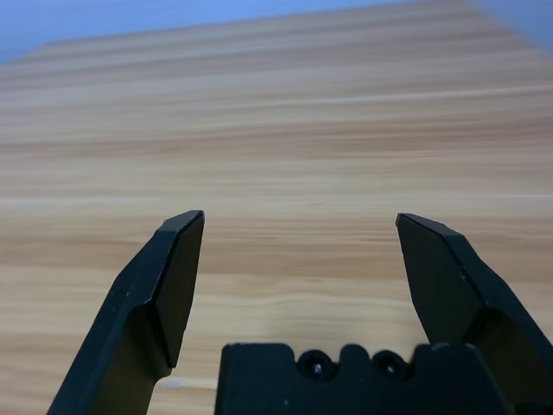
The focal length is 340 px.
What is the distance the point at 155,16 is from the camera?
62.9 cm

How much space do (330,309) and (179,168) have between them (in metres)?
0.221

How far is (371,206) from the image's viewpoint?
282mm

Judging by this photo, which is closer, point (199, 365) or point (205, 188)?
point (199, 365)

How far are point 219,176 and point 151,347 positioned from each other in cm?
26.0

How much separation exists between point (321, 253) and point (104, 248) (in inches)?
7.38

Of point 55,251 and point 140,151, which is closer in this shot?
point 55,251

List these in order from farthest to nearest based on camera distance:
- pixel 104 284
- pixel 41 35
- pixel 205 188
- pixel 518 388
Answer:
pixel 41 35 → pixel 205 188 → pixel 104 284 → pixel 518 388

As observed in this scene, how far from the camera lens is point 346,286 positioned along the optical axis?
23.3 centimetres

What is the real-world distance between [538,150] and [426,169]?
0.338 feet

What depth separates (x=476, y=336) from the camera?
0.278 feet

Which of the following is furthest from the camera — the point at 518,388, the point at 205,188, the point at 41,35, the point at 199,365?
the point at 41,35

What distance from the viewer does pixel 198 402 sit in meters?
0.193

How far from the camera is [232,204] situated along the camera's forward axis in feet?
0.996

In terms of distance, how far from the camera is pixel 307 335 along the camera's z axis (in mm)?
211

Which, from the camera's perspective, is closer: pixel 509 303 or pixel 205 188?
pixel 509 303

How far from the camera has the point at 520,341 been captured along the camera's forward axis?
0.239 feet

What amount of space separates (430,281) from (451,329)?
0.016 metres

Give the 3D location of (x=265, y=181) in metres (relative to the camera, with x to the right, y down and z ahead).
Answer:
(-0.006, -0.024, 0.319)

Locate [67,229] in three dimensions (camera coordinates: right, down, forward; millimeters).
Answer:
(-197, 22, 326)

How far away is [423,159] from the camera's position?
31.4 centimetres

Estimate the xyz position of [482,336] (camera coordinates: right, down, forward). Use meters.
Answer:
(0.052, 0.032, 0.084)

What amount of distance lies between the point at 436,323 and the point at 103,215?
12.34 inches
